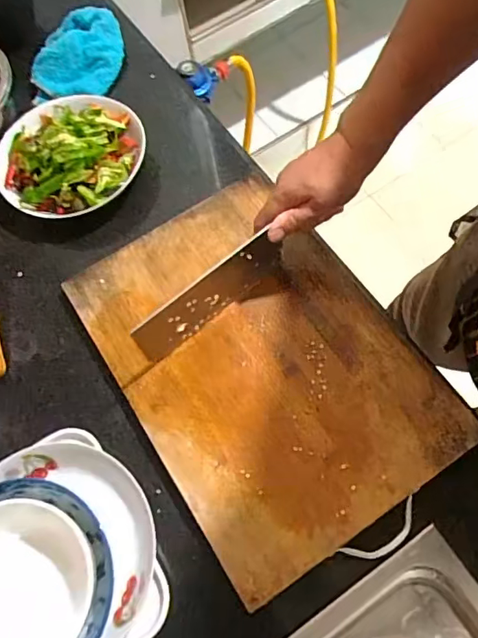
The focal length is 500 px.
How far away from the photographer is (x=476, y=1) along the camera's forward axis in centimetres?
34.9

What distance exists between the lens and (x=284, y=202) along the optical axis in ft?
1.508

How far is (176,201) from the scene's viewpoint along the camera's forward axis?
62.7cm

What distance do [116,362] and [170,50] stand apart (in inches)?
29.30

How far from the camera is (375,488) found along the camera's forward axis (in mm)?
446

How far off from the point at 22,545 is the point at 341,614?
0.274 metres

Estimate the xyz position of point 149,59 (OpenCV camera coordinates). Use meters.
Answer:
(-0.123, -0.357, 0.696)

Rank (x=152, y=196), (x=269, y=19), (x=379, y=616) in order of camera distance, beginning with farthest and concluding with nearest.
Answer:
1. (x=269, y=19)
2. (x=152, y=196)
3. (x=379, y=616)

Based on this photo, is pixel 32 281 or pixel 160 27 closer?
pixel 32 281

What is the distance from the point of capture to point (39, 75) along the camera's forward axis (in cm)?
68.4

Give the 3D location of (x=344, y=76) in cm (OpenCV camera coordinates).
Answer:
(31.4, -72.1, 148.3)

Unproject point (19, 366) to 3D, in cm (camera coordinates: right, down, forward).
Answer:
(-23.4, 5.1, 54.1)

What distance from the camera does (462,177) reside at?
1.701 meters

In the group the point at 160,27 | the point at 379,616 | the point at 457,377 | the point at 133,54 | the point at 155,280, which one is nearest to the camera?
the point at 379,616

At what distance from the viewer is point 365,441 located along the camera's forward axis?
0.466 metres

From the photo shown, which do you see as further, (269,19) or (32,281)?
(269,19)

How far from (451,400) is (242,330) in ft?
0.705

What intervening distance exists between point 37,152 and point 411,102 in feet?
1.321

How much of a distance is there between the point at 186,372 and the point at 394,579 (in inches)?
10.44

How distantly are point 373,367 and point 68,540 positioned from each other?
311 mm

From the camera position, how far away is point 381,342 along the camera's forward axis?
500 mm

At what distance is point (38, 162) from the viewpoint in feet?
1.887
